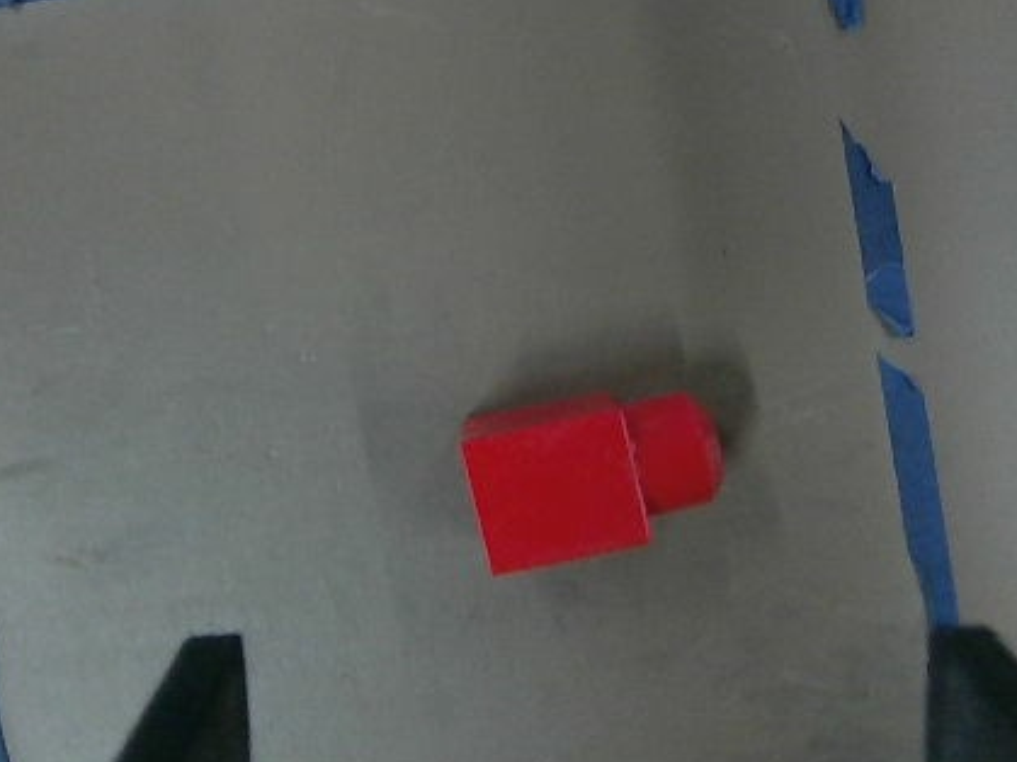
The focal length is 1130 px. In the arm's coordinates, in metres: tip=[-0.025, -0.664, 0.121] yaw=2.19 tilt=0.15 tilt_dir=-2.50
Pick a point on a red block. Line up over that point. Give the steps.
Red block: pixel (571, 479)
Where the gripper would land: (559, 535)
Offset right in the image ≈ 0.003 m
Offset up in the image ≈ 0.013 m
Image right, in the arm's axes = (cos(yaw), sin(yaw)) = (cos(2.19), sin(2.19)) = (-0.580, 0.814)
Image up, in the arm's axes = (-sin(yaw), cos(yaw)) = (-0.814, -0.580)
Move = offset right · image right + offset up · image up = 0.003 · (-0.580, 0.814) + 0.013 · (-0.814, -0.580) = (-0.012, -0.005) m
Goal = tip + move = (-0.025, -0.664) + (-0.012, -0.005) = (-0.037, -0.669) m
Distance to move = √((-0.012)² + (-0.005)²) = 0.013 m
Lined up to begin with (within 0.02 m)? 0.013 < 0.02, so yes
